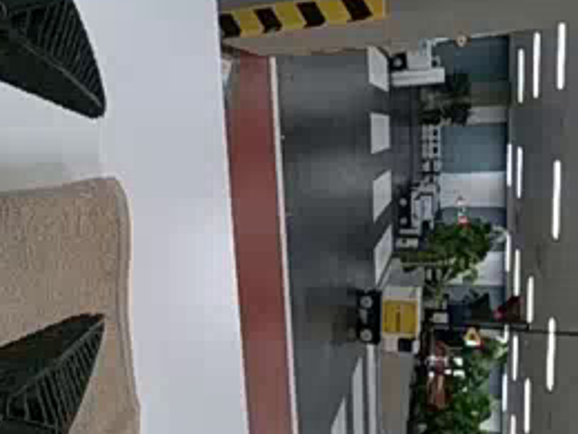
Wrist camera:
The image puts the spot at (247, 114) at a depth of 2.7m.
The depth of the spot at (54, 234) is 0.3m.
The scene depth at the spot at (107, 141) is 0.4m.
The z-distance from the camera to the spot at (372, 145) is 6.6m.
The z-distance from the camera to the spot at (545, 406) is 8.2m.
